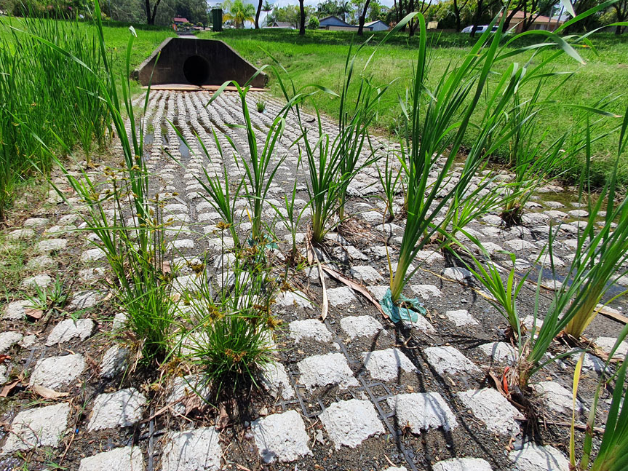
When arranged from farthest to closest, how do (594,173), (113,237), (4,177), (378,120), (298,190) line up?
(378,120) → (594,173) → (298,190) → (4,177) → (113,237)

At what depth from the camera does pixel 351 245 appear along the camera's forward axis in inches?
88.0

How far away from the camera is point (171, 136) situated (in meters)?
4.50

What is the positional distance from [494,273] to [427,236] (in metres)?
0.29

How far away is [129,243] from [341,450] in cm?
93

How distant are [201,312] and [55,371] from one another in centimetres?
55

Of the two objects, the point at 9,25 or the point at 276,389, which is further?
the point at 9,25

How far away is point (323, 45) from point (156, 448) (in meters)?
16.4

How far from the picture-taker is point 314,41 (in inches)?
676

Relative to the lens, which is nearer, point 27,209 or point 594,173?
point 27,209

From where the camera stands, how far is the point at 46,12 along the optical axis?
3.05 metres

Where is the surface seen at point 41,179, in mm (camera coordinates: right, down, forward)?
(-2009, -415, 2583)

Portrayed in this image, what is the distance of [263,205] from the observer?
2541 millimetres

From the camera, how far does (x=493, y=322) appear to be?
1.74 metres

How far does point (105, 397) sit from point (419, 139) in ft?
5.26

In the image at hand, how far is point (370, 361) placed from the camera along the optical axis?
4.77ft

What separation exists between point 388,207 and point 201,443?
70.9 inches

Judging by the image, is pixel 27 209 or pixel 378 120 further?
pixel 378 120

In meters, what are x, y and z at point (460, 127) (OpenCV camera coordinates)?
(0.48, -0.36, 1.41)

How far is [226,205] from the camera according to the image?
167 centimetres

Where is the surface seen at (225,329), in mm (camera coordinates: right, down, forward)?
(-302, 315, 1260)

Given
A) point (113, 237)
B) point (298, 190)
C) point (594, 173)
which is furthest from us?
point (594, 173)

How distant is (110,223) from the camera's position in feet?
6.77
